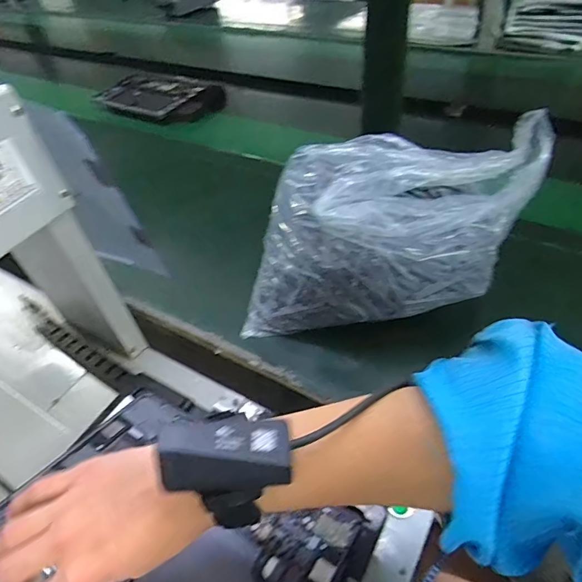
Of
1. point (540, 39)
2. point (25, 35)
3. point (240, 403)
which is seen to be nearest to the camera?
point (240, 403)

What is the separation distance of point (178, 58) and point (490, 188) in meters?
1.40

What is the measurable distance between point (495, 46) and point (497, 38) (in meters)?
0.02

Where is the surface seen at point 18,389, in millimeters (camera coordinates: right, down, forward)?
(-354, 128, 570)

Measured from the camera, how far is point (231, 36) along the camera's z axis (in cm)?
147.7

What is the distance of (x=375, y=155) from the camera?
1.768 ft

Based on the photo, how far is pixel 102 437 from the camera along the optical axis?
42.3 cm

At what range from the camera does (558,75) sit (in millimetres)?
1005

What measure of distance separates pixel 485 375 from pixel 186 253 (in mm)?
598

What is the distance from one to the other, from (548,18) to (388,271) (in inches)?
33.08

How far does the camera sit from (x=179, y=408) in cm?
45.6

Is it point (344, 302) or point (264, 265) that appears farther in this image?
point (264, 265)

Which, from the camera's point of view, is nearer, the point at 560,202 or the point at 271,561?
the point at 271,561

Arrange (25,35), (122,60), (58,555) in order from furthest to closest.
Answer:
(25,35) > (122,60) > (58,555)

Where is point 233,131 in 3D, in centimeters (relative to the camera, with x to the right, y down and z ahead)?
(-12.6, -34.9, 95.8)

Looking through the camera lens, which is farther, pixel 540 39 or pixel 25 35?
pixel 25 35

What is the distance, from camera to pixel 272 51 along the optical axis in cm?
147.0

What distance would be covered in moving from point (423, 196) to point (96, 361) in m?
0.47

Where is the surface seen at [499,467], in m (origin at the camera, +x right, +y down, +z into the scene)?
(0.093, 0.079, 0.196)

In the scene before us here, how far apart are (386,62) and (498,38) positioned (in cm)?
59.0

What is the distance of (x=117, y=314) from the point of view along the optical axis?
55.5 centimetres

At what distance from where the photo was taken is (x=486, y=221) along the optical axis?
0.47 m

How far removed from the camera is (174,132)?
3.207 ft
